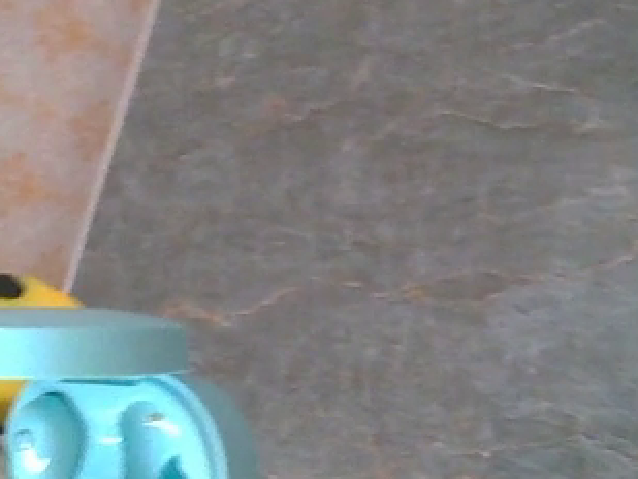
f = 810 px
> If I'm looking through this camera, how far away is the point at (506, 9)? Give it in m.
Looks like 0.443 metres.
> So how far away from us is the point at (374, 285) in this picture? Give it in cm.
About 46.2 centimetres from the camera.
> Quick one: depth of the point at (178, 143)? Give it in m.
Looks like 0.616 metres.
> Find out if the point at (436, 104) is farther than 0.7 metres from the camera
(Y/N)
N
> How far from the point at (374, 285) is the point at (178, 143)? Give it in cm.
It comes to 22.8 centimetres.
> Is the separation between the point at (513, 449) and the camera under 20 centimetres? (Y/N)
N
